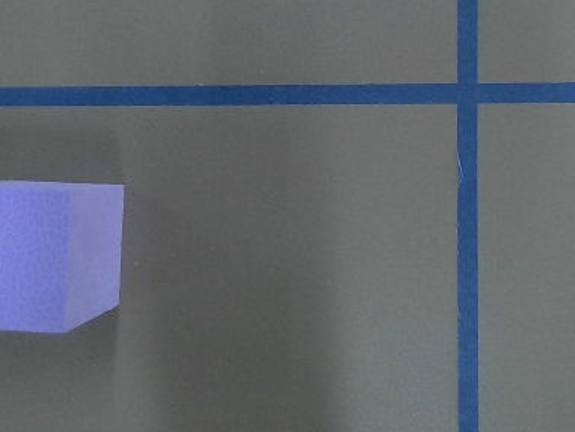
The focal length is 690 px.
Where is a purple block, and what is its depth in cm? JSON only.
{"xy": [24, 255], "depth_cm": 28.9}
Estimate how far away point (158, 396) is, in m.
0.345
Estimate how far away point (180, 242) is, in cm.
34.7
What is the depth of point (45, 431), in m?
0.348
